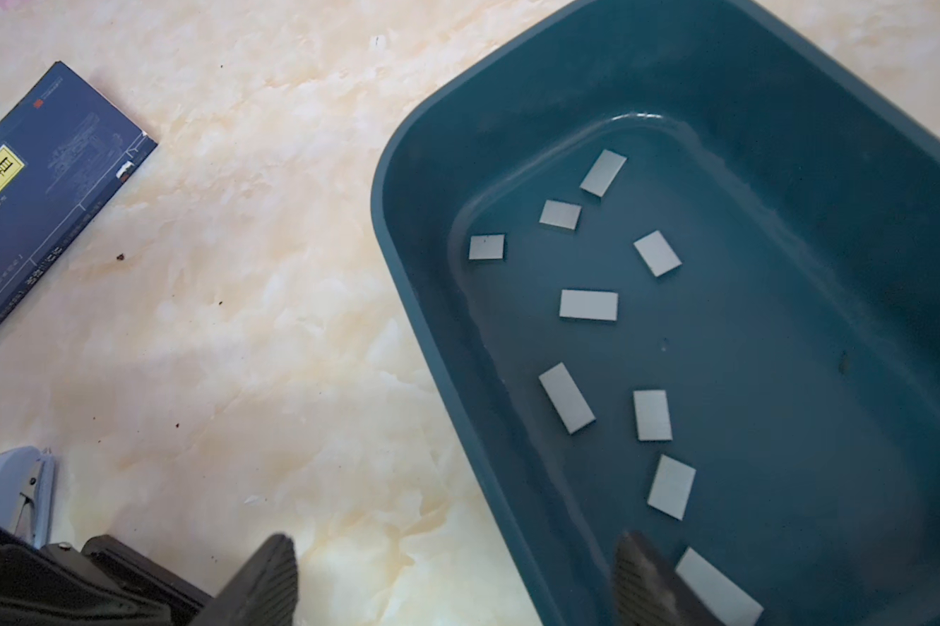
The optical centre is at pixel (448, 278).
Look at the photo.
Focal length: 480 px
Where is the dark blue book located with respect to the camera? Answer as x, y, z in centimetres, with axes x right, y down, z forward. (-30.7, -10.0, 37.5)
